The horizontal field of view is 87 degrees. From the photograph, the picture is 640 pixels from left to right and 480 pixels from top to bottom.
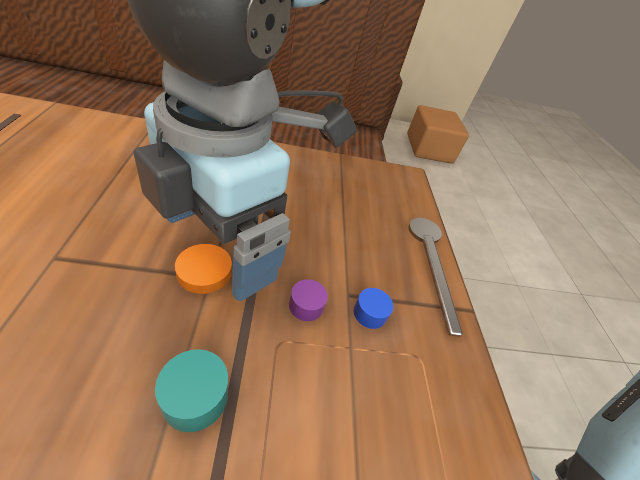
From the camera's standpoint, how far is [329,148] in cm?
104.9

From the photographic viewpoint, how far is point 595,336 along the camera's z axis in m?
1.423

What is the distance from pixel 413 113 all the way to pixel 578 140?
1.645 meters

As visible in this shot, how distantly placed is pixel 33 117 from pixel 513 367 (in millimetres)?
1482

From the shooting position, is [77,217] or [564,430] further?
[564,430]

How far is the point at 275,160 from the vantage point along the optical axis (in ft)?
0.677

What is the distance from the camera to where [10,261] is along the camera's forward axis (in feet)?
0.921

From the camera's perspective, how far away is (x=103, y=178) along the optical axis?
36.9 cm

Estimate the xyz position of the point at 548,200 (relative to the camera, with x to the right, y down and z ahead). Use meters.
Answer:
(1.444, -0.250, 2.137)

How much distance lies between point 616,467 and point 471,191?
1.789m

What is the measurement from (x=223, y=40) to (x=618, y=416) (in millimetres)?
645

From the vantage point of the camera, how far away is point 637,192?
2467 millimetres

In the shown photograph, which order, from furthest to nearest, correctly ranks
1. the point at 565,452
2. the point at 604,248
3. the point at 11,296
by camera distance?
the point at 604,248, the point at 565,452, the point at 11,296

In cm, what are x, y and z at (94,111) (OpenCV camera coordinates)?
(-30.2, -17.2, 45.3)

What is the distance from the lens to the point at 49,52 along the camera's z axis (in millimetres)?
1028

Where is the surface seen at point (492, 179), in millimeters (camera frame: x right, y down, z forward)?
(1115, -391, 2185)

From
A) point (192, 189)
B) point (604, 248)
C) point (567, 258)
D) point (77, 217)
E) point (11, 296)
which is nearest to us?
point (192, 189)

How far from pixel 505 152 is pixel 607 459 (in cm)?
247.8

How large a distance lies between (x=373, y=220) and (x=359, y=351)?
0.567 ft

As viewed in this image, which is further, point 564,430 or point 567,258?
point 567,258

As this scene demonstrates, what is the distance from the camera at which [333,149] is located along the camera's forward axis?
1.049 metres

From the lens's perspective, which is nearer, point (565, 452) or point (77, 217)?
point (77, 217)

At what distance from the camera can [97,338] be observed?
0.826 ft
